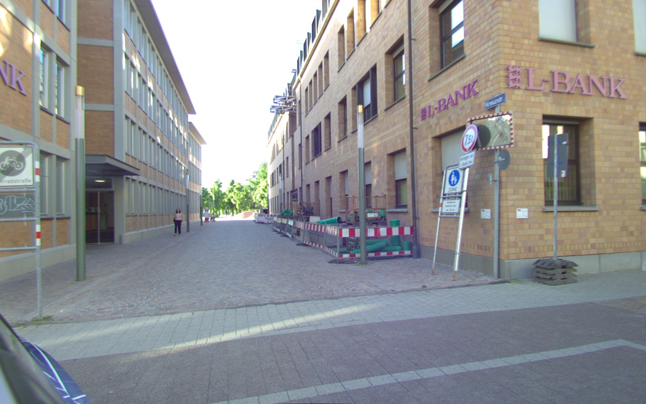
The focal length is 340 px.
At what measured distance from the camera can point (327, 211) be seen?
21.3 m

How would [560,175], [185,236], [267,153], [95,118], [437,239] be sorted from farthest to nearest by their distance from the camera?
[267,153]
[185,236]
[95,118]
[437,239]
[560,175]

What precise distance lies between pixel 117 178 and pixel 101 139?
2103mm

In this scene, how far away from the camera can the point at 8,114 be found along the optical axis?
8532mm

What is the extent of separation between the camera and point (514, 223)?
7.17 m

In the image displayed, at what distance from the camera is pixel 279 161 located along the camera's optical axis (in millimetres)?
43390

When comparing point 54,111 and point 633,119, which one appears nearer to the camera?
point 633,119

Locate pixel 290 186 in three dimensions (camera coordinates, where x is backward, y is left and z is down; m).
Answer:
(-34.75, 2.86, -1.46)

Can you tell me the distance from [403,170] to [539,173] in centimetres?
504

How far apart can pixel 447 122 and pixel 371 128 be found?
16.9 feet

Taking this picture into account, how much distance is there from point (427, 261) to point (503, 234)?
10.0 feet

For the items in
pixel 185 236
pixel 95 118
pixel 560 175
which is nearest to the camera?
pixel 560 175

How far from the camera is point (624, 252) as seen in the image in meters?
7.92

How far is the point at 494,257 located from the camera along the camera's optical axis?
751 centimetres

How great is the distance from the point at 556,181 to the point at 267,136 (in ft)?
174

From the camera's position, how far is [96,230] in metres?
20.3

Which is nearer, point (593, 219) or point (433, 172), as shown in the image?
point (593, 219)

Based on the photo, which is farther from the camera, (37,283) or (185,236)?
(185,236)

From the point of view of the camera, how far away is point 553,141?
6.97m

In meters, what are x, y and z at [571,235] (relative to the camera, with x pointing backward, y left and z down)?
(-7.51, -5.67, 0.75)

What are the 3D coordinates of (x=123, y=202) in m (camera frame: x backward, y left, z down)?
(-17.02, 9.86, 0.09)

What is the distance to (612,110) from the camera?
7.94 m

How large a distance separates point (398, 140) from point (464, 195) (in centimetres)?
471
